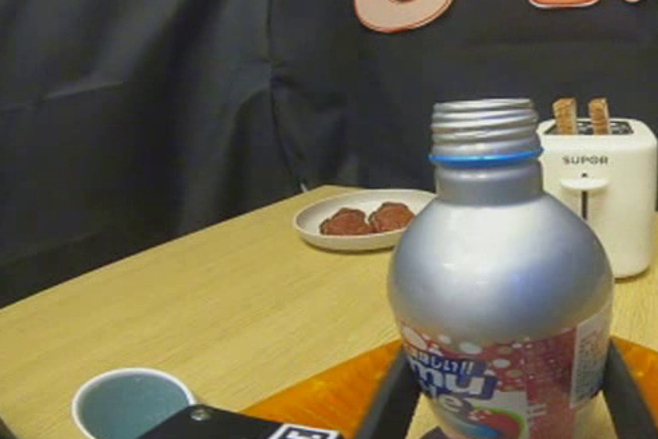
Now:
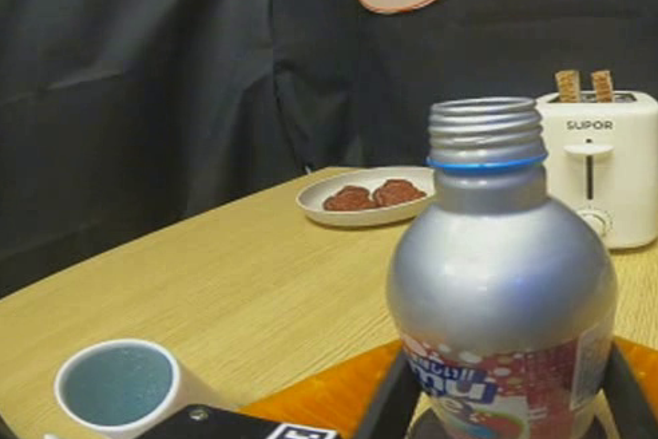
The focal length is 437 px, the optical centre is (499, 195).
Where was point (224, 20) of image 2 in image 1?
[222, 34]
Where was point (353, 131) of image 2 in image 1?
[349, 150]
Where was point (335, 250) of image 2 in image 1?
[331, 275]
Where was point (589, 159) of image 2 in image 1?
[584, 194]
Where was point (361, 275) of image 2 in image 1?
[358, 300]
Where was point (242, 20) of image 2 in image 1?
[241, 34]
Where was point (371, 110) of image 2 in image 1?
[367, 129]
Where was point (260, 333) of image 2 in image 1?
[260, 357]
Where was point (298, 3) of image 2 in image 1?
[297, 18]
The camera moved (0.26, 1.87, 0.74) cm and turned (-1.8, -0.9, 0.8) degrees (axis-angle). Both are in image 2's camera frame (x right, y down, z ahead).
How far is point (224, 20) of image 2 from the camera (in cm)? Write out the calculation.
Same point in image 1: (222, 34)
Lens distortion: too large to triangulate
Depth by eye ~ 73.8 cm
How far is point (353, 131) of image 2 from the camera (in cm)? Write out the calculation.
Same point in image 1: (349, 150)
Lens distortion: too large to triangulate
Depth by eye ~ 94.6 cm
